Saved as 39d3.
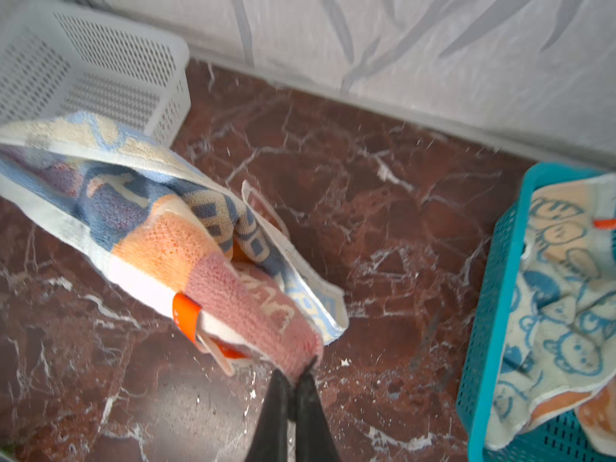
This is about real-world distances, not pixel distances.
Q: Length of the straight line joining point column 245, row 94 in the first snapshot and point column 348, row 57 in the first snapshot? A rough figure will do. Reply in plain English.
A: That's roughly 199 millimeters.
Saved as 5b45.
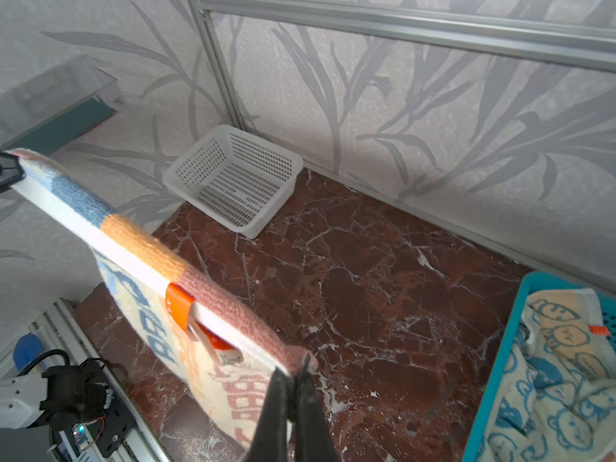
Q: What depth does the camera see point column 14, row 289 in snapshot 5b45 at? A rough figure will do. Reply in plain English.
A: Maybe 573 millimeters.
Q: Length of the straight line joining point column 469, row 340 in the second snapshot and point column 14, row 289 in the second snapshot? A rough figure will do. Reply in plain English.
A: Estimated: 1028 millimeters.
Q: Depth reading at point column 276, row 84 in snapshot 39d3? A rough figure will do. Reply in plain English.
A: Point column 276, row 84 in snapshot 39d3 sits about 503 millimeters away.
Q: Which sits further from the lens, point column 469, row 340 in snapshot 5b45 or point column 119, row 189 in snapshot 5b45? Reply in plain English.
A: Farther: point column 119, row 189 in snapshot 5b45
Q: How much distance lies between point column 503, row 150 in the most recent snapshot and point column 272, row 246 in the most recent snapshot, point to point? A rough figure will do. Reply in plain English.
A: roughly 520 millimeters
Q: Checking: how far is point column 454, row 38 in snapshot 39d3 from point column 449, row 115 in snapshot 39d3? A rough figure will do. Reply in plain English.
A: Estimated: 137 millimeters.
